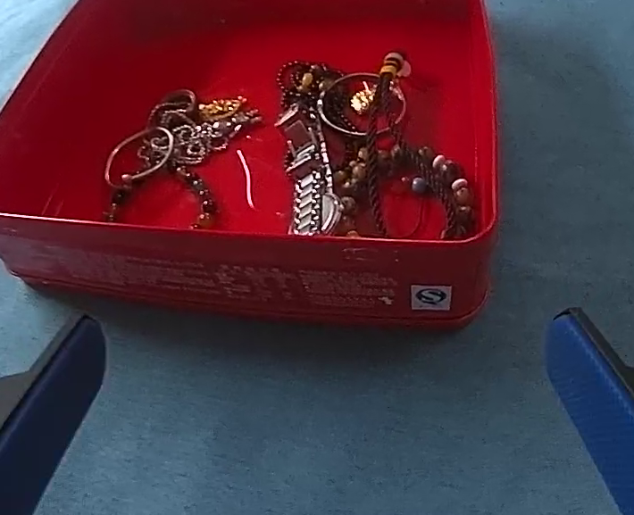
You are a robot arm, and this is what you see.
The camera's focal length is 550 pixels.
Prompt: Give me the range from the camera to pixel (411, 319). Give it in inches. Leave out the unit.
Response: 8.8

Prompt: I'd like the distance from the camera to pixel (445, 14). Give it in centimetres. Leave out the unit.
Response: 33.6

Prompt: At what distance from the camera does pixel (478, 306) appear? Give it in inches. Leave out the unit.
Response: 8.7

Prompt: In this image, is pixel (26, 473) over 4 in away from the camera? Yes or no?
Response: no

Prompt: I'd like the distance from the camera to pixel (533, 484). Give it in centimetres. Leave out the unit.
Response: 19.0

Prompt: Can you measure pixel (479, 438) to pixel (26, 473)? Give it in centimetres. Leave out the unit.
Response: 17.2

